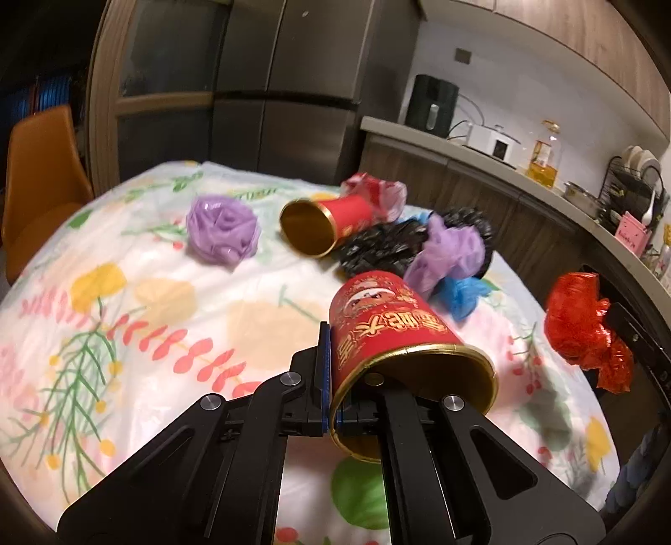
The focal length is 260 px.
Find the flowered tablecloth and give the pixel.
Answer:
[168, 302]

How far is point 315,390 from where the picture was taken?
74mm

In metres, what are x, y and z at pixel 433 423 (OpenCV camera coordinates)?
(0.031, 0.048, 0.064)

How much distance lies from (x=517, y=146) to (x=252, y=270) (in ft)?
3.846

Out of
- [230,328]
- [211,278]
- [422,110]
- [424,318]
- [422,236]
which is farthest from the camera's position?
[422,110]

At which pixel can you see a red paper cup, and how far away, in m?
(390, 331), 0.082 m

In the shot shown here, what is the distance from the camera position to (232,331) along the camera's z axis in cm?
16.3

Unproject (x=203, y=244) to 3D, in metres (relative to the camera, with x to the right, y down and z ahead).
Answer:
(-0.114, -0.020, 0.206)

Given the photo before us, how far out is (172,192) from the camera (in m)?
0.329

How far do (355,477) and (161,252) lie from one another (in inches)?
9.57

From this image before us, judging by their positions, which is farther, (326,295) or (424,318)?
(326,295)

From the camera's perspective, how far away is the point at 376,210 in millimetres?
314

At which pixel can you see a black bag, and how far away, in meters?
(390, 247), 0.225 meters

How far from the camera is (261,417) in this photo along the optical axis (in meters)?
0.060

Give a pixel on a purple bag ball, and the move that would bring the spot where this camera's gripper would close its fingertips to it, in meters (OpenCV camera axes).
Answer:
(222, 231), offset (-0.097, -0.067, 0.080)

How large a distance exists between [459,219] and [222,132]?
109.5cm

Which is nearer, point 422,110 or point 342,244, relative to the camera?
point 342,244

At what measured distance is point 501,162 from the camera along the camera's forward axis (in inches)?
33.22

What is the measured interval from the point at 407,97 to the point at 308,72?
28.32 inches

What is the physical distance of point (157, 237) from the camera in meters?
0.224

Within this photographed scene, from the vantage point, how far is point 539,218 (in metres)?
0.683
